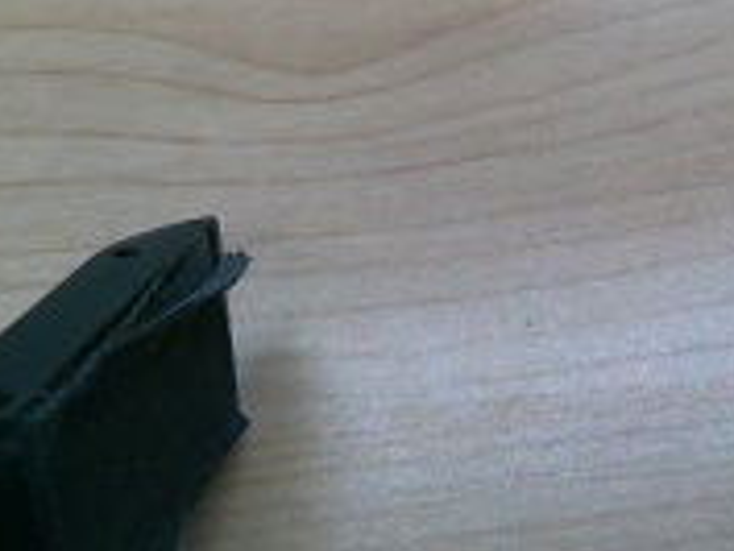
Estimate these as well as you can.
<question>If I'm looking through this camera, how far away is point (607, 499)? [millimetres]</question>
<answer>96 millimetres.</answer>
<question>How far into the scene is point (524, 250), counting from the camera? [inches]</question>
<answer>4.3 inches.</answer>
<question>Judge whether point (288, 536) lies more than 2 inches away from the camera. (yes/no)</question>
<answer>Yes.</answer>
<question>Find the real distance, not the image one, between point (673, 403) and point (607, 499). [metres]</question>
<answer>0.013 metres.</answer>
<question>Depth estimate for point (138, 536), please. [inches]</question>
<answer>2.9 inches.</answer>
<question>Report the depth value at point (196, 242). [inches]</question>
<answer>3.5 inches.</answer>
